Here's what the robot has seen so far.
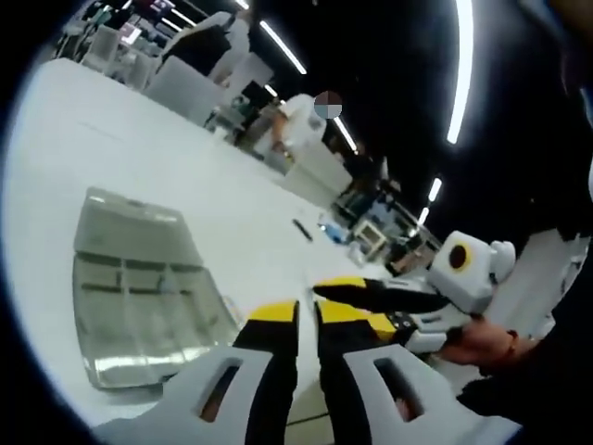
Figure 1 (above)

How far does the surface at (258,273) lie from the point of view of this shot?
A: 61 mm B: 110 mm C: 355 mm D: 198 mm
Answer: C: 355 mm
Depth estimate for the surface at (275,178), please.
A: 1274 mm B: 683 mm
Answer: A: 1274 mm
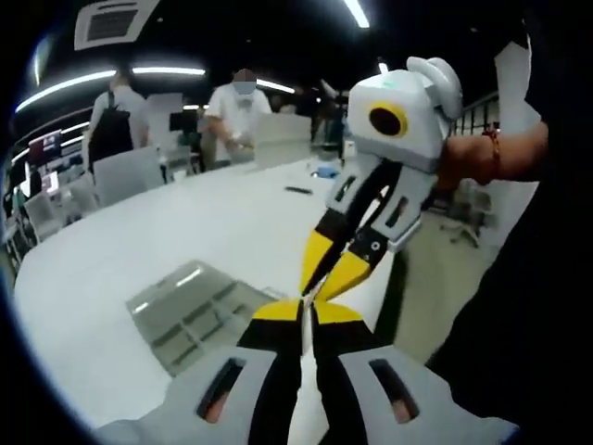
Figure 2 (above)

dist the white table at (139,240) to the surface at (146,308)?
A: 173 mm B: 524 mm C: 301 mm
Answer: C: 301 mm
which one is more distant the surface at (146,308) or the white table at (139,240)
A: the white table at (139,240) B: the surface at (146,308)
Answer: A: the white table at (139,240)
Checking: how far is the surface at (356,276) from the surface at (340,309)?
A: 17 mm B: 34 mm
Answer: B: 34 mm
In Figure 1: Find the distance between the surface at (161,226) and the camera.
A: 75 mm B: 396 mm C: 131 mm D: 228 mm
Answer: D: 228 mm
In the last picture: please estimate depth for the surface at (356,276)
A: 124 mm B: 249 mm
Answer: A: 124 mm
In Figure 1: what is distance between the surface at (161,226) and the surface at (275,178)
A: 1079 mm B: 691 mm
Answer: A: 1079 mm
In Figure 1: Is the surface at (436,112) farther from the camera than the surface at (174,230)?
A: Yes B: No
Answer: A: Yes
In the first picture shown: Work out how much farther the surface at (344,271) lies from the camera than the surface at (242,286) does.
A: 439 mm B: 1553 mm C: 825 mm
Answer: A: 439 mm
